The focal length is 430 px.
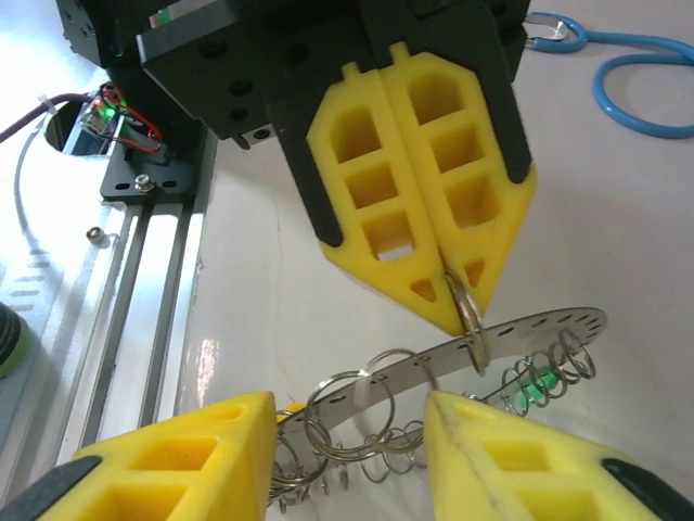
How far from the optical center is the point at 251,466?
0.240 feet

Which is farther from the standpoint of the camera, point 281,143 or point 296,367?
point 296,367

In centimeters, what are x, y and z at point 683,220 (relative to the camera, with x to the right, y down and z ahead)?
(24.5, -2.9, 30.5)

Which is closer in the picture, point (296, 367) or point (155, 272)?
point (296, 367)

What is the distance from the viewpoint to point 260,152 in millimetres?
346

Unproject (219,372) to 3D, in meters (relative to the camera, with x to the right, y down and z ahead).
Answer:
(-0.073, 0.065, 0.247)

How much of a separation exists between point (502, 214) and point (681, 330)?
242mm

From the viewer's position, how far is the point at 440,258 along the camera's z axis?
0.098 metres

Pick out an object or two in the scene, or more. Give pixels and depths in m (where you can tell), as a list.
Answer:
- silvery band [510, 337]
- metal rail [152, 271]: 0.286 m

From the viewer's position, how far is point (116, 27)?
0.260m

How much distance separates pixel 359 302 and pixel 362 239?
0.177m

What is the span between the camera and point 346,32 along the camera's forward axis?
3.80 inches

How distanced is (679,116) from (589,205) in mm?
149

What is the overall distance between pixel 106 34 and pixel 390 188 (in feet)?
0.855

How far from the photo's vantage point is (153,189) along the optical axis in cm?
31.6

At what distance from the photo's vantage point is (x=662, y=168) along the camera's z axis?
0.334 m

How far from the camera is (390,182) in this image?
10.0 centimetres

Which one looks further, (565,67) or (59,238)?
(565,67)
